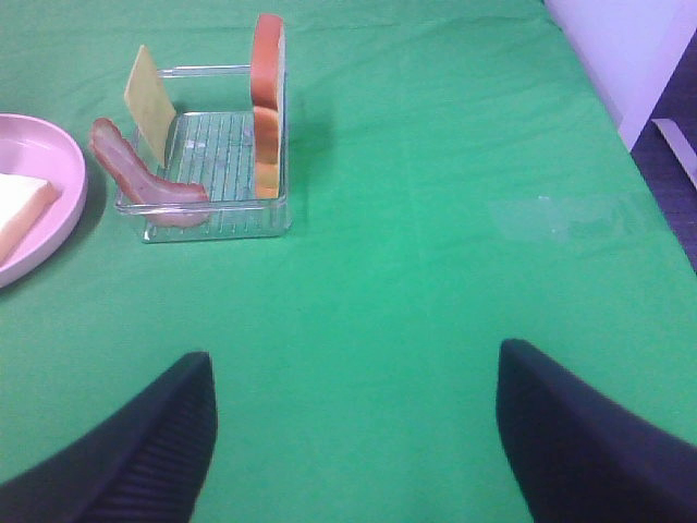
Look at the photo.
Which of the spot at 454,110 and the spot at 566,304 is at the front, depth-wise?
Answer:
the spot at 566,304
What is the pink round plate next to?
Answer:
The pink plate is next to a wire rack.
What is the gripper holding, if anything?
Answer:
Nothing
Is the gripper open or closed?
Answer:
The gripper is open, with its two dark fingers spread apart.
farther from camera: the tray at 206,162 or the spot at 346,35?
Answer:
the spot at 346,35
